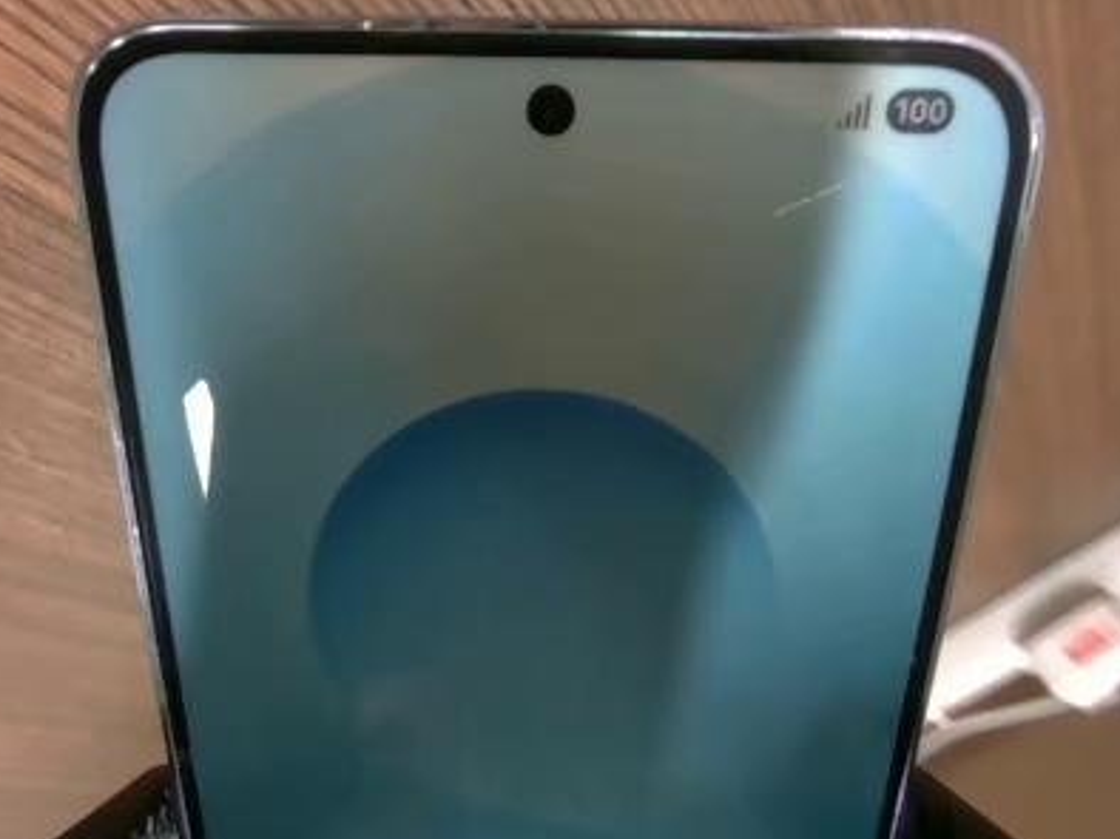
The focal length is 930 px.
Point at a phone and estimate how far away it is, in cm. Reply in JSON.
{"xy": [555, 282], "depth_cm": 7.0}
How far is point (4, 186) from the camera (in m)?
0.121
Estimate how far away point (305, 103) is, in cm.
6.6
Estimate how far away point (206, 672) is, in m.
0.083
